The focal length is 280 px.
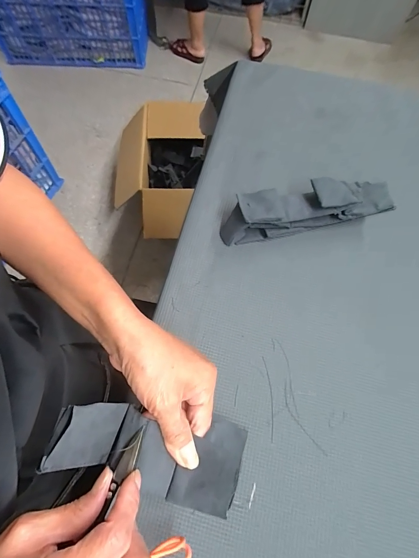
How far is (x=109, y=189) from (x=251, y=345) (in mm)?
1419

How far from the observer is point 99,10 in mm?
1783

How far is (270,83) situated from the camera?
1.540ft

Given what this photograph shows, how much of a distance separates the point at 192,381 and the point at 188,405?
0.095ft

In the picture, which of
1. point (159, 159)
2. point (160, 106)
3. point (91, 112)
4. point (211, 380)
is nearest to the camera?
point (211, 380)

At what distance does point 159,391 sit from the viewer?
7.58 inches

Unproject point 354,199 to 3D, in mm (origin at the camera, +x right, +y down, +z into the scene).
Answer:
(176, -97, 344)

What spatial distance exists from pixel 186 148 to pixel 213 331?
3.772ft

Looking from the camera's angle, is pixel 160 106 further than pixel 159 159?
No

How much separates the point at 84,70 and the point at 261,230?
2452 millimetres

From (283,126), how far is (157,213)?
650 millimetres

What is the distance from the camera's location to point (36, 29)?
1892 millimetres

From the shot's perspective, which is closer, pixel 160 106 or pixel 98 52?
pixel 160 106

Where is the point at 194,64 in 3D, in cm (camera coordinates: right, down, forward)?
(-10.4, -151.5, 200.1)

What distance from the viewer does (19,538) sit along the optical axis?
156 mm

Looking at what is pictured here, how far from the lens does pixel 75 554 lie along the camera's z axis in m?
0.142

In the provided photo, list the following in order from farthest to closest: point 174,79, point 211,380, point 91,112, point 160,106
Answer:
point 174,79 > point 91,112 > point 160,106 > point 211,380

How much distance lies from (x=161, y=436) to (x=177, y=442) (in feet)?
0.044

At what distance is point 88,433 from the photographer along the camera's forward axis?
0.192m

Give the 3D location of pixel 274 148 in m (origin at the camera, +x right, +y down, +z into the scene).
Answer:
(0.098, -0.198, 0.429)

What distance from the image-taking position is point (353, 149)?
0.431 m

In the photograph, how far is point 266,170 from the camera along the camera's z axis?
1.395 feet

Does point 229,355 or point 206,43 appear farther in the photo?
point 206,43
